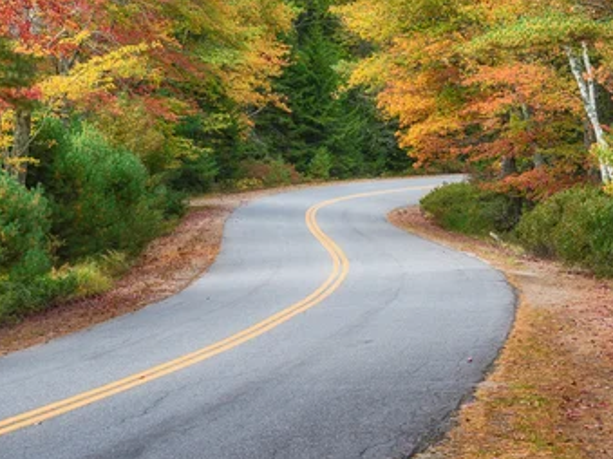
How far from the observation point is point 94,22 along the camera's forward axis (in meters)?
21.4

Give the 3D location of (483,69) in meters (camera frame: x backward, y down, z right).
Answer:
(-22.09, -4.18, 4.63)

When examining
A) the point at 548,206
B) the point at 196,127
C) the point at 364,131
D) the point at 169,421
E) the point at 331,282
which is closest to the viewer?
the point at 169,421

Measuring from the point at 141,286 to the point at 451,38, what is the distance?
12.1m

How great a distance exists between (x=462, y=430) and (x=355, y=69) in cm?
2208

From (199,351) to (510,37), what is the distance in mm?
7576

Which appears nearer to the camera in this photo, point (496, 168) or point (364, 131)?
point (496, 168)

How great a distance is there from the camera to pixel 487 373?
9.11 meters

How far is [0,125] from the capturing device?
742 inches

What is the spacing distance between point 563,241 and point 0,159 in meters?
12.5

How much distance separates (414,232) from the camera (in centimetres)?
2775

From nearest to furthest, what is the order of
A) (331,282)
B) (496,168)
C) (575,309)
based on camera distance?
(575,309), (331,282), (496,168)

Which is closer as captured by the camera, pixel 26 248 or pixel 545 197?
pixel 26 248

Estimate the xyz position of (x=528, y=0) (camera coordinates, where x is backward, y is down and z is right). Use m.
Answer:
(-19.31, -5.25, 5.10)

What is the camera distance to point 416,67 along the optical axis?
26.5m

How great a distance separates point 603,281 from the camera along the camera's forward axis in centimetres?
1741

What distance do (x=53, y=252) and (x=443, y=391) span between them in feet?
47.8

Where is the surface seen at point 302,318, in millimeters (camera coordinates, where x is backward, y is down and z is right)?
(-12817, 1332, -47)

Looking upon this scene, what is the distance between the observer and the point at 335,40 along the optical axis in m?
53.8

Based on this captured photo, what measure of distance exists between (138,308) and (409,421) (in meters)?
8.54

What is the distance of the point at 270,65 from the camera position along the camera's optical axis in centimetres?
3453

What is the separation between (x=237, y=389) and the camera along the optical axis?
8557 mm

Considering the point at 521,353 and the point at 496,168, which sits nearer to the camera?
the point at 521,353
